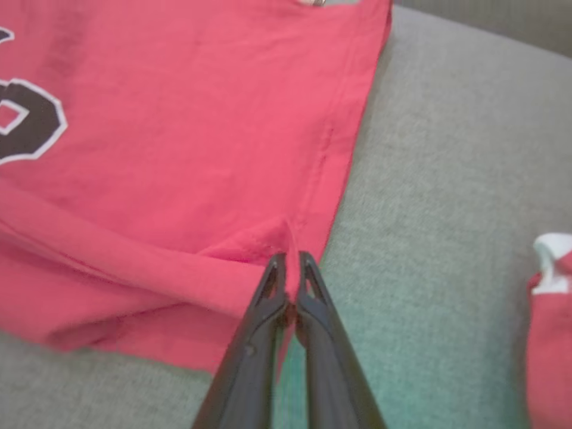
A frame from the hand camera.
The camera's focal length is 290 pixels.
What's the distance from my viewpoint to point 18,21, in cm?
18.4 cm.
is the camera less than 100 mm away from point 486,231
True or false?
False.
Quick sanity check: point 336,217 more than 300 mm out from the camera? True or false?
False.
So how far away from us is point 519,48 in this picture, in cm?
21.5 cm.
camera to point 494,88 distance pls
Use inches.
7.2 in.
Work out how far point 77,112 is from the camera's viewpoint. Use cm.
15.3 cm.
